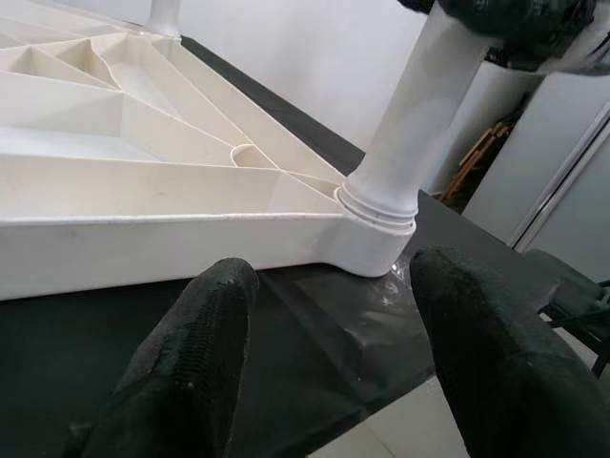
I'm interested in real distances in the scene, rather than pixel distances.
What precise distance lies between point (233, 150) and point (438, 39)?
138 mm

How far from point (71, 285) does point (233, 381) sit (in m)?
0.114

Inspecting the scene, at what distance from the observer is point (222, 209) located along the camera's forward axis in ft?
0.784

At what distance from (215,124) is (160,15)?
0.326 metres

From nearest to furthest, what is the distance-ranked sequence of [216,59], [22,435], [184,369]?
[184,369], [22,435], [216,59]

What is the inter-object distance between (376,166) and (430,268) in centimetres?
15.2

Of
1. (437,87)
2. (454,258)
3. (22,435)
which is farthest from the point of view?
(437,87)

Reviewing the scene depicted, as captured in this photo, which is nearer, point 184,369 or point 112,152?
point 184,369

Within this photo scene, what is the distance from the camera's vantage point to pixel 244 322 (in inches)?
3.57

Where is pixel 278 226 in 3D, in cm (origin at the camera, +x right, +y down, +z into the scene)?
(-1.5, -0.1, 20.7)

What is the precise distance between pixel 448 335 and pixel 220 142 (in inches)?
8.67

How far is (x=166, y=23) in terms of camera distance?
545 mm

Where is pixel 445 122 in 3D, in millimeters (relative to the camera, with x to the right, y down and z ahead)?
(77, -58, 217)

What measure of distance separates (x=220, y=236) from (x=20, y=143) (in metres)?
0.158

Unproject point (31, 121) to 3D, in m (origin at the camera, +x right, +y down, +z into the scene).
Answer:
(-0.184, -0.071, 0.262)

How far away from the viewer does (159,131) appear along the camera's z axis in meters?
0.283

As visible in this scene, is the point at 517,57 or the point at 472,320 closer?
the point at 472,320

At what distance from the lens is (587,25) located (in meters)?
0.198

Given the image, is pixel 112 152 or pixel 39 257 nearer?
pixel 39 257

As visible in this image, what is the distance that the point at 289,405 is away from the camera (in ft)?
0.521

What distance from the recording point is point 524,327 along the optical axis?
0.065 meters

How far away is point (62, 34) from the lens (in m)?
0.372

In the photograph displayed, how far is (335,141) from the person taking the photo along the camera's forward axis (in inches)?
19.81
